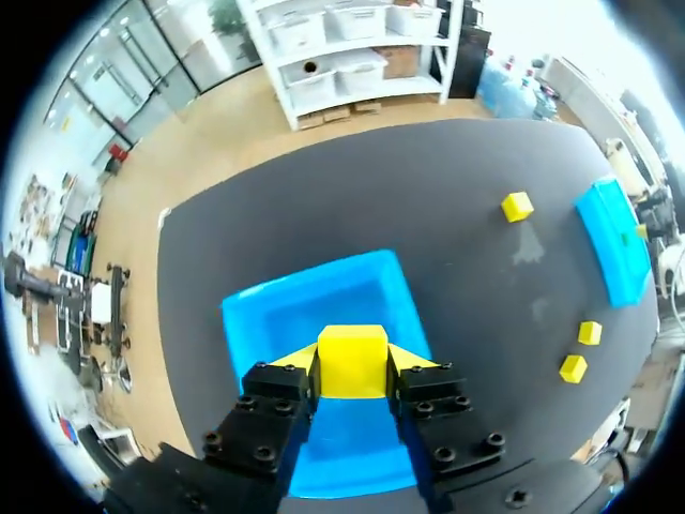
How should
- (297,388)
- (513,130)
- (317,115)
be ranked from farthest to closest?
(317,115) > (513,130) > (297,388)

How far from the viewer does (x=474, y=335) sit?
226 mm

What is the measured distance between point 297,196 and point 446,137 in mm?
259

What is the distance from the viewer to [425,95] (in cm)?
134.3

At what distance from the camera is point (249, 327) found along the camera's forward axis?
8.79 inches

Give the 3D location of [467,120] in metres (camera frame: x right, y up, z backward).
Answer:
(0.213, 0.263, -0.320)

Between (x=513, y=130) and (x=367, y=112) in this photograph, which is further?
(x=367, y=112)

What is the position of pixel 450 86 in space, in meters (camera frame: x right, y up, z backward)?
(0.716, 1.293, -1.170)

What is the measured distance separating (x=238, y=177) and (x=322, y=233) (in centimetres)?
19.1

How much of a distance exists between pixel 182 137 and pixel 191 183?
873 millimetres

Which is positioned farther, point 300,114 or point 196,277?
point 300,114

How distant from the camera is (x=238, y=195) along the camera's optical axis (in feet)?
1.02

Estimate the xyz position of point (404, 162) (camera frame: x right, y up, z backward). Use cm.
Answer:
(7.4, 14.4, -29.9)

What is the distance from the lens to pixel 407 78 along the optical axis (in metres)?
1.18

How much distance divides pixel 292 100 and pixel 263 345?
1.47m

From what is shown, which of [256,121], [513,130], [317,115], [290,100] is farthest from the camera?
[256,121]

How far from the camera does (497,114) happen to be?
1182mm

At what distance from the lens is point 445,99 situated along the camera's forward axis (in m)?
1.25

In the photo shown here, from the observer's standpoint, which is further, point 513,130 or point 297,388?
point 513,130

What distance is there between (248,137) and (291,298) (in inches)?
64.97

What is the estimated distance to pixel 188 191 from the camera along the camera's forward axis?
4.221 ft

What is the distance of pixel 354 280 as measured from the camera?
23.1cm

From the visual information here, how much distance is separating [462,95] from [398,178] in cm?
174.8
